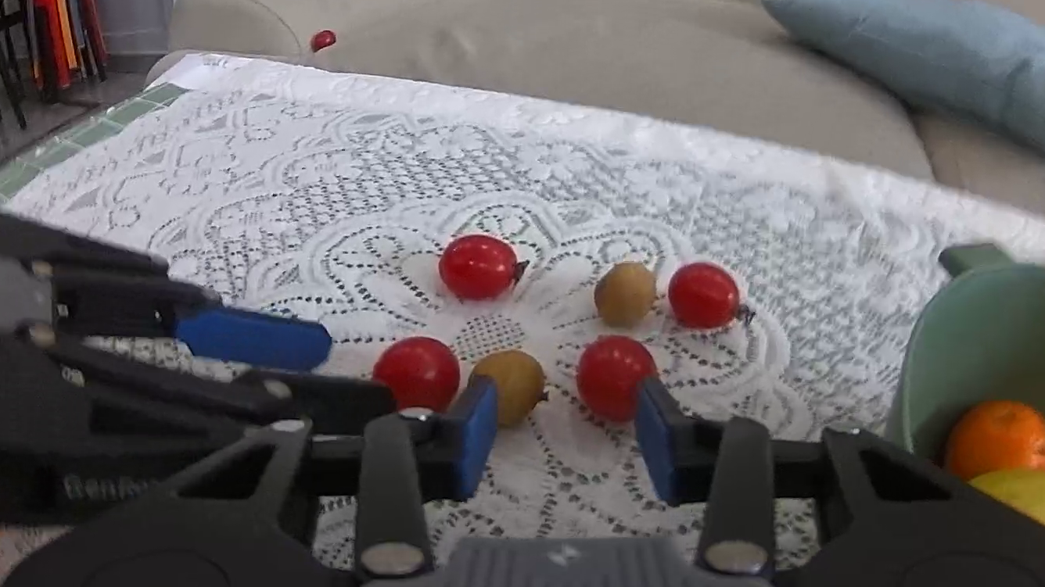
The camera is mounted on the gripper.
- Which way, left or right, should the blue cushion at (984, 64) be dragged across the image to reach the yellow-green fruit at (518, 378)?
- left
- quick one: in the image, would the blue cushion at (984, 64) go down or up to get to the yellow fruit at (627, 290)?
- down
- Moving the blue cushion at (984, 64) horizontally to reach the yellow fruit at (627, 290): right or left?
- left
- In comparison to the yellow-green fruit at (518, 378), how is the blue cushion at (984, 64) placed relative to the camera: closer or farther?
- farther
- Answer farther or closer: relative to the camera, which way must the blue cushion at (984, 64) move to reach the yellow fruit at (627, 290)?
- closer
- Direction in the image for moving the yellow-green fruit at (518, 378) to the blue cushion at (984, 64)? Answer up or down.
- up
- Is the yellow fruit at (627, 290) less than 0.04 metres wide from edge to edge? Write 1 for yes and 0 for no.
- 1
